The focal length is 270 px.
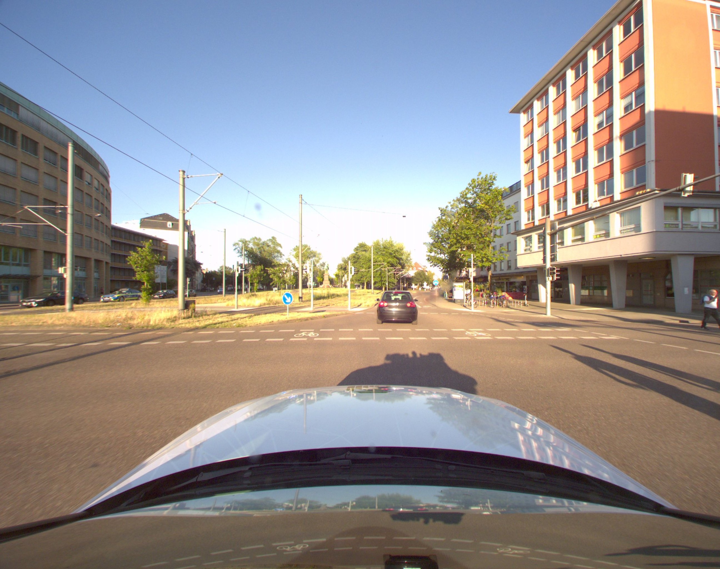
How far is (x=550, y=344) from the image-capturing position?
24.2 ft

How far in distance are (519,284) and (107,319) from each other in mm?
44502

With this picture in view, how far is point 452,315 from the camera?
16121mm

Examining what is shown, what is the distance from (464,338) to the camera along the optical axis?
26.3 ft

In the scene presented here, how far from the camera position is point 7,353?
21.2 ft

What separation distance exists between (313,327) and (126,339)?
221 inches

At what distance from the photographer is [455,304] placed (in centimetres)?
2651

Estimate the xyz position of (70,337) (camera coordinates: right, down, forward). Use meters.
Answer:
(-9.12, 1.68, 8.35)

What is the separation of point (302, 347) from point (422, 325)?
5794 millimetres

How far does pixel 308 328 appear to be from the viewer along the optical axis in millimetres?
9896

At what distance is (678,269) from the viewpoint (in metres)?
18.5

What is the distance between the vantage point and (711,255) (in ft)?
66.1

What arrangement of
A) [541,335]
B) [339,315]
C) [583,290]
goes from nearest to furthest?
[541,335], [339,315], [583,290]

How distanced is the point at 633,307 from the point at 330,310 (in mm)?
24445

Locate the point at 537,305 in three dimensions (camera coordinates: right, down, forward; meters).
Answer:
(17.06, 2.19, 26.64)

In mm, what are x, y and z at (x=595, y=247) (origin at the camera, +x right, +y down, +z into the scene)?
(18834, -2889, 22024)

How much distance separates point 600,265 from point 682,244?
11165 millimetres

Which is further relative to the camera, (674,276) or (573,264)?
(573,264)

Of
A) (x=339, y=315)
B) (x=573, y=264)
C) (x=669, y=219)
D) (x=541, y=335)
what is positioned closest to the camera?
(x=541, y=335)

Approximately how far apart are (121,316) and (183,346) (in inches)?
358

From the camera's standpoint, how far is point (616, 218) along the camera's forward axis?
803 inches

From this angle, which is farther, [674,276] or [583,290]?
[583,290]

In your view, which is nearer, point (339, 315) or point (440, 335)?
point (440, 335)
